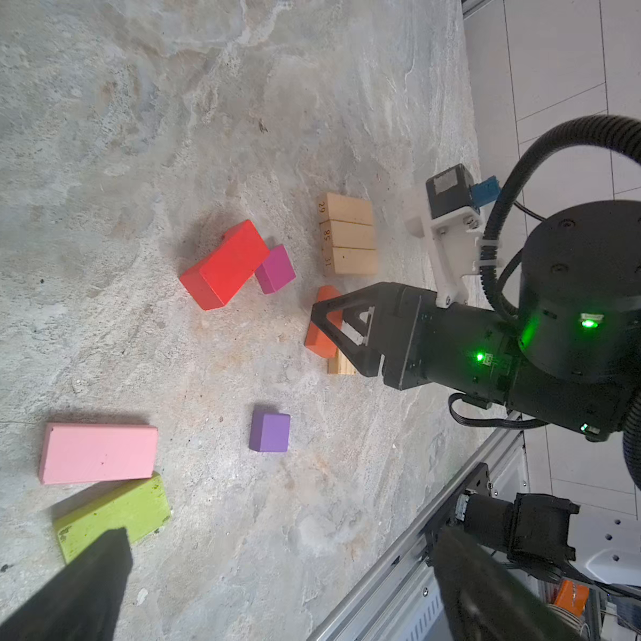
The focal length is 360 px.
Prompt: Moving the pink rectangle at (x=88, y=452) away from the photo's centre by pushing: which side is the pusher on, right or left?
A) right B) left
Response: A) right

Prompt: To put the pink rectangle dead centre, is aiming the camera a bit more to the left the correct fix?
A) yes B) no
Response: A) yes

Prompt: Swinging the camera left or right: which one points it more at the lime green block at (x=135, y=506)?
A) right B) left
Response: B) left

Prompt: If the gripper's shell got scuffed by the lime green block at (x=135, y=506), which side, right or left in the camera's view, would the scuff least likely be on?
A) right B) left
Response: A) right

